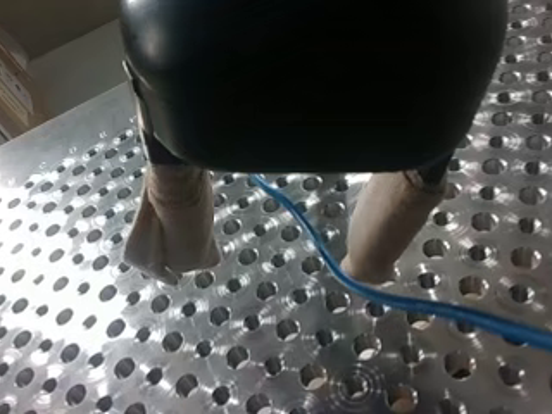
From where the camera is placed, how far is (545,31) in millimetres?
255

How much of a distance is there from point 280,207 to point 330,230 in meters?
0.028

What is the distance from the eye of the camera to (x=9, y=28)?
2.177 metres

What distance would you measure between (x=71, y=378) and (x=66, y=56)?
7.424 ft

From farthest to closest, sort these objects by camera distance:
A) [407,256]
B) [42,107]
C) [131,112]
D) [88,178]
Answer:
[42,107]
[131,112]
[88,178]
[407,256]

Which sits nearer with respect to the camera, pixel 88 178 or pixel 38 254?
pixel 38 254

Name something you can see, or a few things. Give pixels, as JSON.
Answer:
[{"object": "thin blue cable", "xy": [401, 302]}]

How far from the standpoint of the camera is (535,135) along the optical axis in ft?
0.699

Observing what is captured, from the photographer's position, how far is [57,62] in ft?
7.131

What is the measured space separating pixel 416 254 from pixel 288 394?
67mm

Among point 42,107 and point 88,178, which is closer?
point 88,178

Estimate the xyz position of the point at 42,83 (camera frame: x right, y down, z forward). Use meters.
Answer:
(-0.927, -0.489, 2.067)

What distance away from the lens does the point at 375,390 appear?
0.527 ft

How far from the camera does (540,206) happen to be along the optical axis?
0.622 ft

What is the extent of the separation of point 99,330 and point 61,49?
7.692 feet

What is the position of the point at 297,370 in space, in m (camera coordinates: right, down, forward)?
(0.007, 0.054, 0.173)

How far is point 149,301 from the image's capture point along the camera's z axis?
0.212 meters

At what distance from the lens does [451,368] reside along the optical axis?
0.523ft
